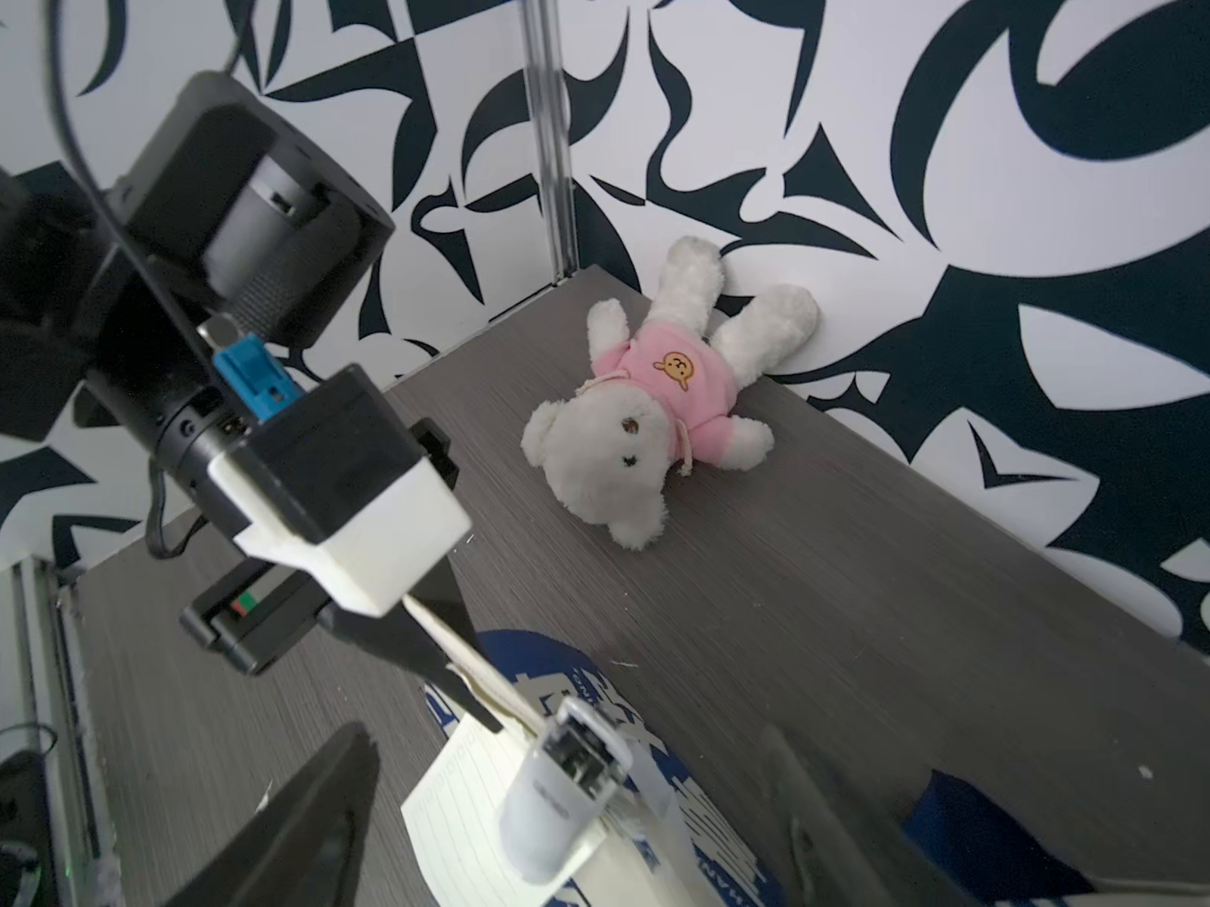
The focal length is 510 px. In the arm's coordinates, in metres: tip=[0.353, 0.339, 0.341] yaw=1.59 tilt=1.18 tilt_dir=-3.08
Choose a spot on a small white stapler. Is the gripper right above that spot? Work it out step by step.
Small white stapler: pixel (562, 786)
Spot straight below the gripper: (603, 797)
Error right in the picture ≈ -0.011 m
Error up in the picture ≈ 0.002 m
Picture right, in the arm's axes = (cos(yaw), sin(yaw)) = (cos(1.59), sin(1.59)) = (-0.019, 1.000)
Picture up, in the arm's axes = (-sin(yaw), cos(yaw)) = (-1.000, -0.019)
Move = error right * picture right + error up * picture up = -0.011 * (-0.019, 1.000) + 0.002 * (-1.000, -0.019) = (-0.002, -0.011) m
Target = tip + move = (0.353, 0.339) + (-0.002, -0.011) = (0.351, 0.328) m
Distance to move = sqrt((-0.002)^2 + (-0.011)^2) = 0.011 m
Lined up (within 0.02 m)? 0.011 < 0.02, so yes
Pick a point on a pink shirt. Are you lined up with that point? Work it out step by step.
Pink shirt: pixel (696, 397)
Spot straight below the gripper: (603, 797)
Error right in the picture ≈ 0.082 m
Error up in the picture ≈ 0.330 m
Picture right, in the arm's axes = (cos(yaw), sin(yaw)) = (cos(1.59), sin(1.59)) = (-0.019, 1.000)
Picture up, in the arm's axes = (-sin(yaw), cos(yaw)) = (-1.000, -0.019)
Move = error right * picture right + error up * picture up = 0.082 * (-0.019, 1.000) + 0.330 * (-1.000, -0.019) = (-0.332, 0.076) m
Target = tip + move = (0.353, 0.339) + (-0.332, 0.076) = (0.021, 0.415) m
Distance to move = sqrt((-0.332)^2 + 0.076^2) = 0.341 m
Lined up (within 0.02 m)? 0.341 >= 0.02, so no
